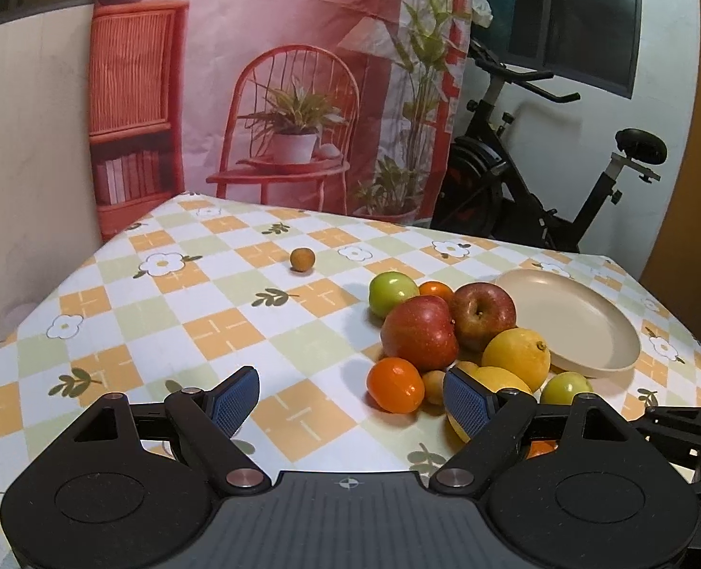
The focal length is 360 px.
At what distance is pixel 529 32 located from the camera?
130.6 centimetres

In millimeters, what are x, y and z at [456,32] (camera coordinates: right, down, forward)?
(393, -940, 1043)

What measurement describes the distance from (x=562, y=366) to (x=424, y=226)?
4.112 feet

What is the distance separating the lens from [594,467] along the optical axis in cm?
5.3

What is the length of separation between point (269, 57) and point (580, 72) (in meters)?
1.39

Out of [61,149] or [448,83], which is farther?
[448,83]

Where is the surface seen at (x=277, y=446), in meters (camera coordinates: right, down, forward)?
(-0.046, 0.102, 0.206)

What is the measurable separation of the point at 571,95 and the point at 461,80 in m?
0.48

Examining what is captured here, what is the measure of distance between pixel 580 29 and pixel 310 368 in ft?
6.07

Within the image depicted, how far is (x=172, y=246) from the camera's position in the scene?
40.9cm

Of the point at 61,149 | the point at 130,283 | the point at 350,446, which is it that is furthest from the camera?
the point at 61,149

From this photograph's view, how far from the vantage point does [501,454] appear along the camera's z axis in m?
0.07

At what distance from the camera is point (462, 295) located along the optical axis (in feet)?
0.98

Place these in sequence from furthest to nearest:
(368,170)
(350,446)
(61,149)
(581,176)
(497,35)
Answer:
(497,35) → (581,176) → (368,170) → (61,149) → (350,446)

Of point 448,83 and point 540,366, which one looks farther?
point 448,83

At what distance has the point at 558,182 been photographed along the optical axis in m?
1.34

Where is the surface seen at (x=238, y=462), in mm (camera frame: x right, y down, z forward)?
(-23, 37, 65)

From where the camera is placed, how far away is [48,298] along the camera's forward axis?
0.28 meters

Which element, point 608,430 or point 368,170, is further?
point 368,170

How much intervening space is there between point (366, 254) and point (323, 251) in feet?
0.18

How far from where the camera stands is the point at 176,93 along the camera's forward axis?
0.63m

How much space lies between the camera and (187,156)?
728mm

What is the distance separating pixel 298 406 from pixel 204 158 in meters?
0.72
